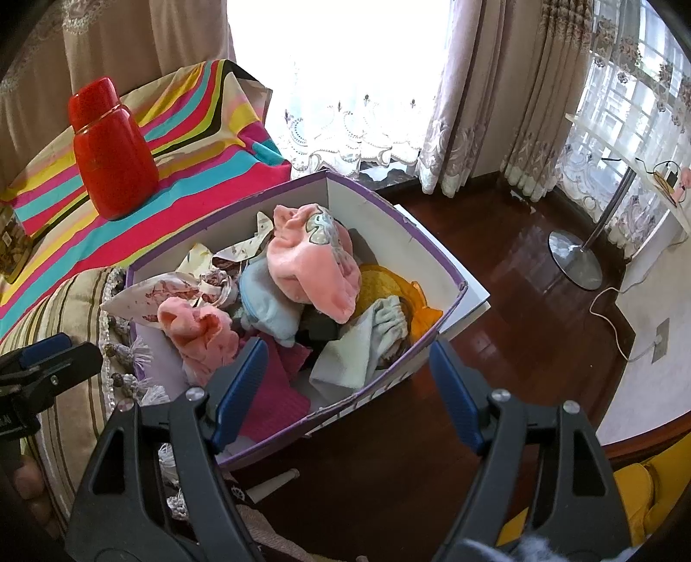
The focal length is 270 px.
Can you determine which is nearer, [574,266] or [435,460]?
[435,460]

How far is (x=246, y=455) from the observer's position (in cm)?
15.0

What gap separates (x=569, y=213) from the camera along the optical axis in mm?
1278

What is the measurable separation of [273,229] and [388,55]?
3.022 ft

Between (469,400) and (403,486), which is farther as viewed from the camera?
(403,486)

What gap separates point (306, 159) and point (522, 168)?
1.208 m

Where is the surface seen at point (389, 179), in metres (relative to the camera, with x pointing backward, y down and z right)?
(-1.252, -0.464, 0.205)

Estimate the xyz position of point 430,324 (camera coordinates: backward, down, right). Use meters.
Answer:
(-0.291, 0.059, 0.094)

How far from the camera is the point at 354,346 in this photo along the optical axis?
25.8 cm

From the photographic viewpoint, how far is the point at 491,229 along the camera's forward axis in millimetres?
1230

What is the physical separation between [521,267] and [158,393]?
4.490ft

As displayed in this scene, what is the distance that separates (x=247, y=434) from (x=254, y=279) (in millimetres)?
161

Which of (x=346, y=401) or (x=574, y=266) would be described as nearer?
(x=346, y=401)

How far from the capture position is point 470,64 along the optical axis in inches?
25.78

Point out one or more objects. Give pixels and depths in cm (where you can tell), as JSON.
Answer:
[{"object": "light blue cloth", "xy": [268, 303], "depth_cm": 24.6}, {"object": "magenta cloth", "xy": [281, 381], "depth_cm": 24.5}, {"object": "purple-rimmed cardboard box", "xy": [458, 277], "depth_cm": 25.5}, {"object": "yellow cloth", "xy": [389, 281], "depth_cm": 33.0}, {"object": "red bottle", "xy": [112, 147]}]

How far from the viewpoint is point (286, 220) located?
0.297m

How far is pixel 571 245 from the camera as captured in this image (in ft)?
3.710

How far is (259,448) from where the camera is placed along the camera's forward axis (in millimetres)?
152
